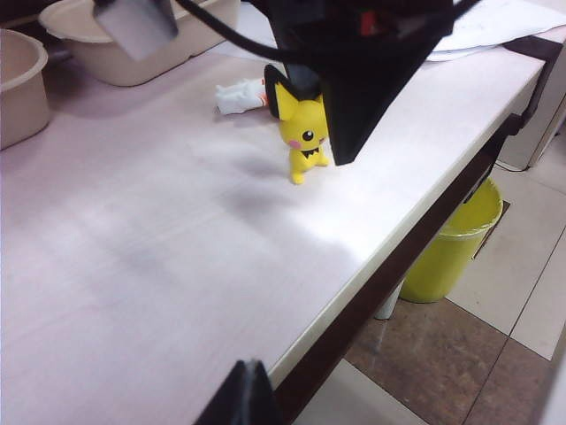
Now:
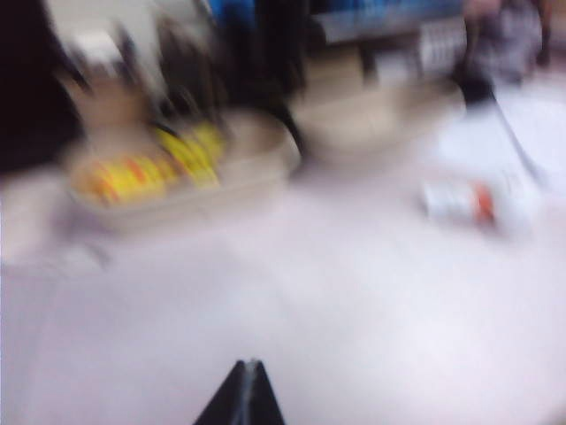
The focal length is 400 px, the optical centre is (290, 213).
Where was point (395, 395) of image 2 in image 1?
[175, 310]
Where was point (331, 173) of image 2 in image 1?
[112, 88]
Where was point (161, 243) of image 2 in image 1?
out of view
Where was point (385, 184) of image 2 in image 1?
[176, 90]
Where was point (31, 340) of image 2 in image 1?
out of view
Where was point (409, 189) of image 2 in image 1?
[203, 91]
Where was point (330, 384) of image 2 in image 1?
[100, 322]
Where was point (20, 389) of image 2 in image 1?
out of view
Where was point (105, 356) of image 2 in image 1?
out of view
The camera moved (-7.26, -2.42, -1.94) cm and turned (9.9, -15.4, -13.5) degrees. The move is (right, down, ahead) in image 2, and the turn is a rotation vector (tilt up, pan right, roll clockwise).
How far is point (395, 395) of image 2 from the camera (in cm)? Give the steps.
Same point in image 1: (175, 310)
Lens distortion: small
Without the rotation = (175, 310) rotated by (-9.9, 15.4, 13.5) degrees = (254, 362)
Shift in x = 254 - 395 = -141 px
Pixels from centre = 254 - 290 = -36 px
Depth = (focal length × move right - pixels from centre × move ahead) / shift = (400 × (-7.26) - (-36) × (-1.94)) / (-141) = (-2904 - 69.84) / (-141) = -2973.84 / (-141) = 21.1 cm
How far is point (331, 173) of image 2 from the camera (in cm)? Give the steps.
Same point in image 1: (112, 88)
Lens distortion: small
Without the rotation = (112, 88) rotated by (-9.9, 15.4, 13.5) degrees = (256, 144)
Shift in x = 256 - 331 = -75 px
Pixels from centre = 256 - 290 = -34 px
Depth = (focal length × move right - pixels from centre × move ahead) / shift = (400 × (-7.26) - (-34) × (-1.94)) / (-75) = (-2904 - 65.96) / (-75) = -2969.96 / (-75) = 39.6 cm
